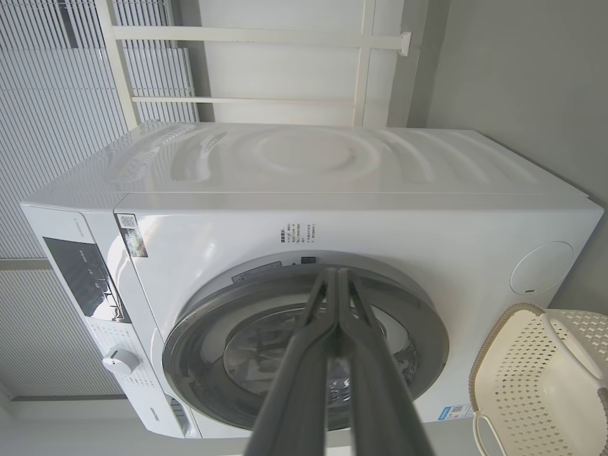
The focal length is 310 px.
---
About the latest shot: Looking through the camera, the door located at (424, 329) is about 0.47 metres away.
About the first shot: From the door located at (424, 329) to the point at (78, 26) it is 1.54 metres.
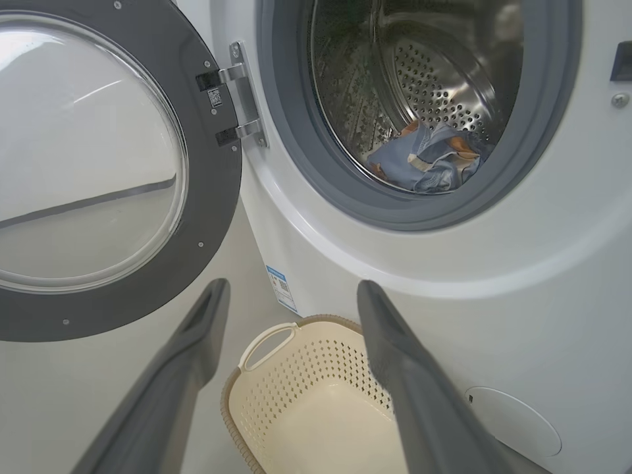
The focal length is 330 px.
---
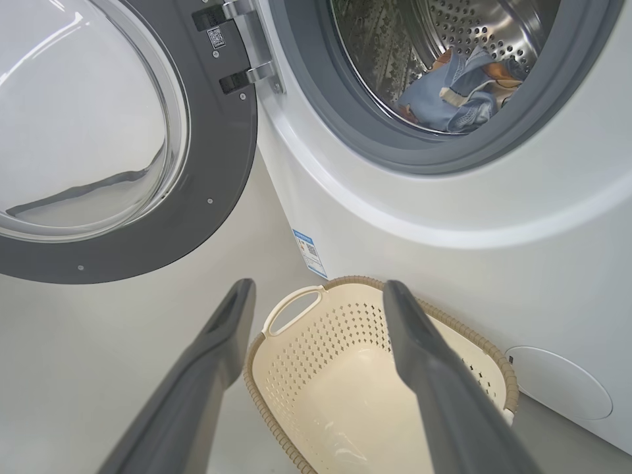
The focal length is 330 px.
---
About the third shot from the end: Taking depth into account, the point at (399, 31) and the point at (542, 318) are 1.18 metres apart.
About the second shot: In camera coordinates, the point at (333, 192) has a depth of 0.46 metres.
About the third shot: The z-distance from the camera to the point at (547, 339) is 0.33 metres.
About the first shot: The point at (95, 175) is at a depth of 0.52 metres.
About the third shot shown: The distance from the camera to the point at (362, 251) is 0.51 metres.
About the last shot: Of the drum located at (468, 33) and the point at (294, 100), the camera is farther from the drum located at (468, 33).
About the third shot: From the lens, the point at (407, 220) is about 0.42 metres away.
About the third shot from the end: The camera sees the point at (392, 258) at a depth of 0.45 metres.
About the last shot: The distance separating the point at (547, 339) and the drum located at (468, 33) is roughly 0.55 metres.
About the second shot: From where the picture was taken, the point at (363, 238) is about 0.46 metres away.
